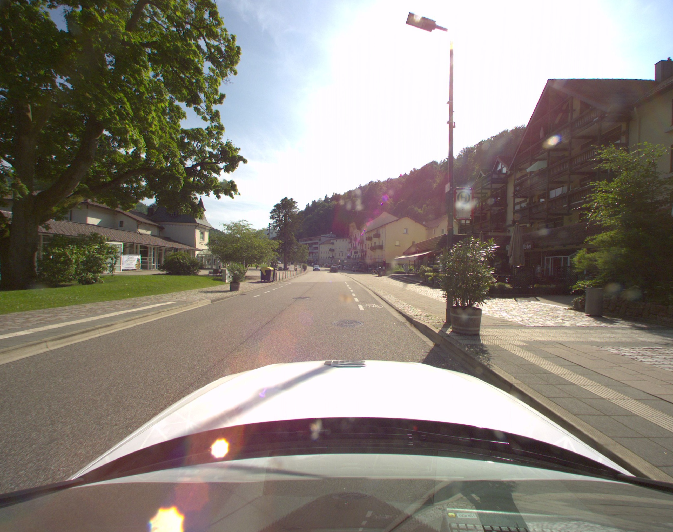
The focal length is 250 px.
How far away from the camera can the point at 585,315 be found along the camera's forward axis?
24.2 ft

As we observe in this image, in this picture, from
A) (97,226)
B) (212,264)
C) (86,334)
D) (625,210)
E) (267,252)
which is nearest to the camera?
(86,334)

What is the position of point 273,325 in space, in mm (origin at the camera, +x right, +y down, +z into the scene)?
(-1783, 1579, 6661)

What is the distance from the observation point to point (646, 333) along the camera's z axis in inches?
207

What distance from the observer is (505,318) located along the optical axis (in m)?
6.96

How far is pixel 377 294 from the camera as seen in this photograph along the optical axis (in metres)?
13.1

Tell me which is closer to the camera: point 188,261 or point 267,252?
point 188,261

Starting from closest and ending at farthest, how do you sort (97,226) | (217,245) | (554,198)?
1. (554,198)
2. (217,245)
3. (97,226)

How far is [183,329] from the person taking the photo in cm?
619

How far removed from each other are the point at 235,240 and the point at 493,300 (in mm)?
27398

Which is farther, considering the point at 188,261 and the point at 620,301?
the point at 188,261

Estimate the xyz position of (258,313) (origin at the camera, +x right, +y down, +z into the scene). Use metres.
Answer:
(-2.73, 1.60, 8.33)

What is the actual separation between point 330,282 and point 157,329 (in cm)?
1809

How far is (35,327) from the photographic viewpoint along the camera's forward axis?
5500 mm

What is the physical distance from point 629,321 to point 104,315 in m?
14.0

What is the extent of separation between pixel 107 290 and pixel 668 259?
1997cm

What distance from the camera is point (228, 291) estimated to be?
15.1 m

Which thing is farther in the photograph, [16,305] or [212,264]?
[212,264]

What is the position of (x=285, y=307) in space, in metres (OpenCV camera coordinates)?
(-2.04, 1.57, 9.25)

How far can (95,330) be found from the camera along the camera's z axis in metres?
5.66

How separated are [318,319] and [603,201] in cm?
944

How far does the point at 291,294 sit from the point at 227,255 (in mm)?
16831

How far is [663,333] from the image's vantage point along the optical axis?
531 centimetres
